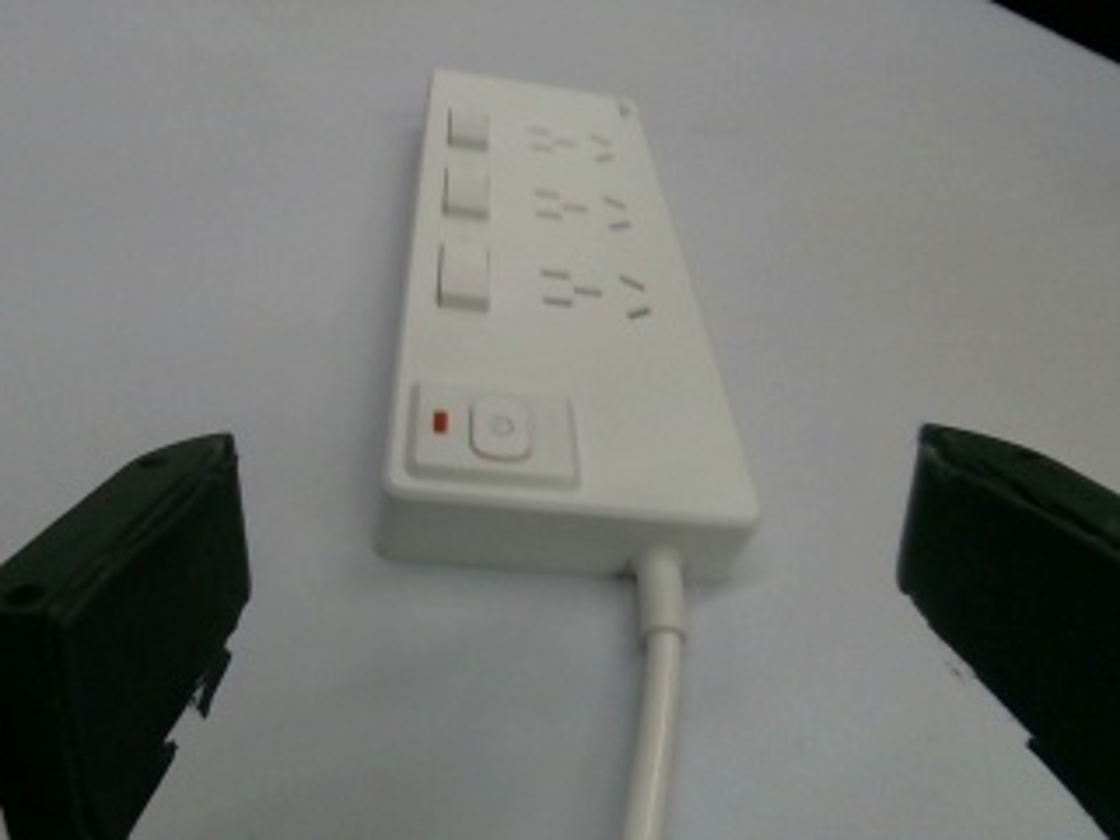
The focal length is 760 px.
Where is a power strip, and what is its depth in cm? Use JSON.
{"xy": [568, 463], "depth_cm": 16.9}
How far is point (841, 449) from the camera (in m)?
0.223
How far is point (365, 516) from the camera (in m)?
0.180
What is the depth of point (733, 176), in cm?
33.4
